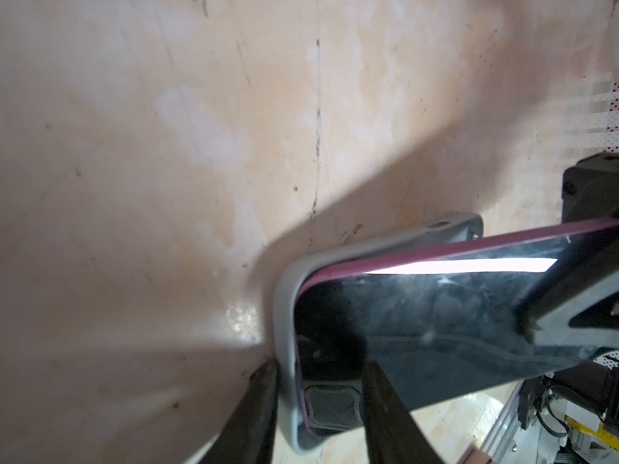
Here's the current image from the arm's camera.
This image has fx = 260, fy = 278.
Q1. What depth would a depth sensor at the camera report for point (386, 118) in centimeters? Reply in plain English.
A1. Depth: 11.0 cm.

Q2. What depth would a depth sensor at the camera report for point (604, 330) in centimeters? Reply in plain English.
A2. Depth: 10.3 cm.

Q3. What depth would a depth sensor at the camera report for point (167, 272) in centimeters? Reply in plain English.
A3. Depth: 7.4 cm.

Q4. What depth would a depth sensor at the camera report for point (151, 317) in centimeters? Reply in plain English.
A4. Depth: 7.3 cm.

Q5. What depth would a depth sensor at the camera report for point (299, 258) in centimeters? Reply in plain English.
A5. Depth: 9.7 cm.

